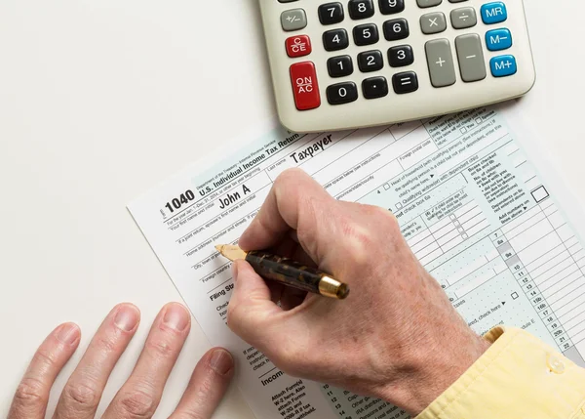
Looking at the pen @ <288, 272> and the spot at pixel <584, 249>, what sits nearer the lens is the pen @ <288, 272>.
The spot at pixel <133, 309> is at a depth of 57.6cm.
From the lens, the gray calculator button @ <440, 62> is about 56.1cm away.
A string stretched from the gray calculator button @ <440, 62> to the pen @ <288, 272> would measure 15.9cm.
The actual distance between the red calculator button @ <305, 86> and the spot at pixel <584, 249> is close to 19.9cm.
